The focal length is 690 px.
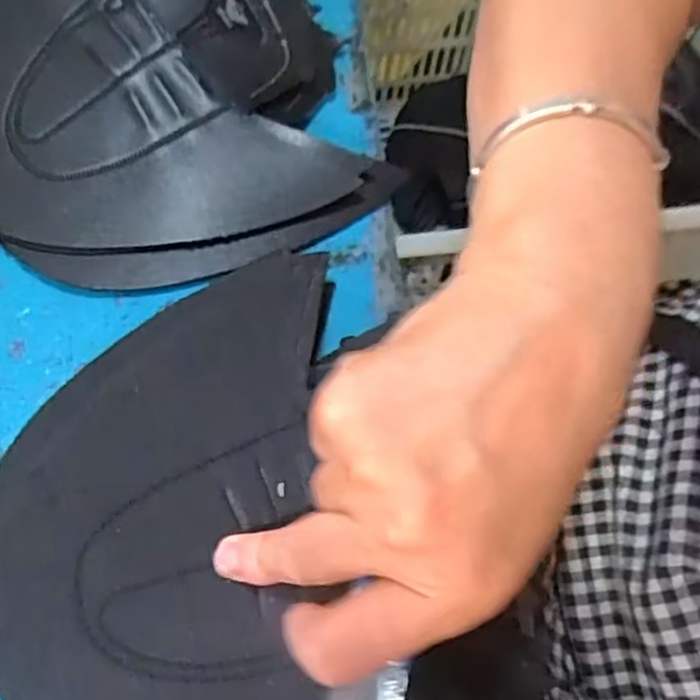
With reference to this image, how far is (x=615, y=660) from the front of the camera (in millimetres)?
297

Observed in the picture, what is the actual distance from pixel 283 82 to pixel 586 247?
0.699 ft

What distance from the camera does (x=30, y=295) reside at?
12.08 inches

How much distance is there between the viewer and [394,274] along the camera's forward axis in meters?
0.34

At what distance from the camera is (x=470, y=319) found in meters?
0.18

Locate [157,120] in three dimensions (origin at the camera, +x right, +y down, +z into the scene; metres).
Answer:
(-0.094, -0.106, 0.329)

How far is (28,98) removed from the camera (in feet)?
1.08

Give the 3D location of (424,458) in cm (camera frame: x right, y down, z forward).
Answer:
(1.6, 2.7, 16.7)

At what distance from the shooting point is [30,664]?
0.21 meters

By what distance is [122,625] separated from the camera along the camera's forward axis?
0.22m

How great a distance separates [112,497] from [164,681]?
2.59 inches

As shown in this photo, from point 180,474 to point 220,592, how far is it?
0.147 ft

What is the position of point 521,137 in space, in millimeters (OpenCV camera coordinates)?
(48, -62, 220)

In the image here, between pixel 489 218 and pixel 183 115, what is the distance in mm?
185

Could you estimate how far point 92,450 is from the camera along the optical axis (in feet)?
0.80

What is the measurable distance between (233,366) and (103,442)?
0.186 ft

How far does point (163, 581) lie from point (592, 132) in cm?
19.5

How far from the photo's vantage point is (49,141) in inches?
12.74
